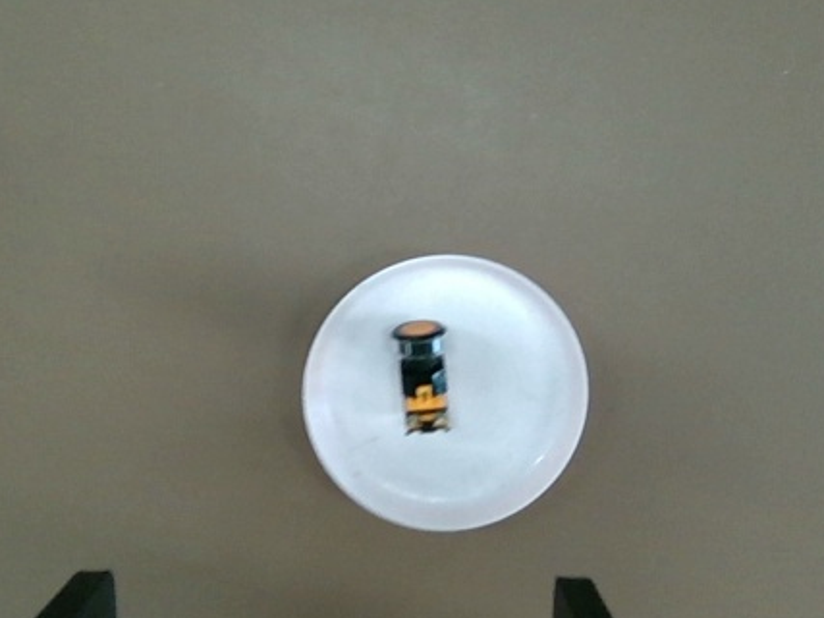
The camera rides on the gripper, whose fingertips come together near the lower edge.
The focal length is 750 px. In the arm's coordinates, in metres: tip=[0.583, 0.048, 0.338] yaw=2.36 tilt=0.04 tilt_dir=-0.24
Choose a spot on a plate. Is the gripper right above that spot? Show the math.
Plate: at (348, 439)
Where the gripper would land: (385, 346)
Gap right in the image ≈ -0.026 m
Gap up in the image ≈ -0.064 m
Image right, in the arm's axes = (cos(yaw), sin(yaw)) = (cos(2.36), sin(2.36)) = (-0.710, 0.704)
Image up, in the arm's axes = (-sin(yaw), cos(yaw)) = (-0.704, -0.710)
Move = gap right × image right + gap up × image up = -0.026 × (-0.710, 0.704) + (-0.064) × (-0.704, -0.710) = (0.064, 0.027) m
Target = tip + move = (0.583, 0.048) + (0.064, 0.027) = (0.647, 0.075) m
Length of the move = √(0.064² + 0.027²) = 0.069 m
Lined up (within 0.02 m)? 0.069 ≥ 0.02, so no
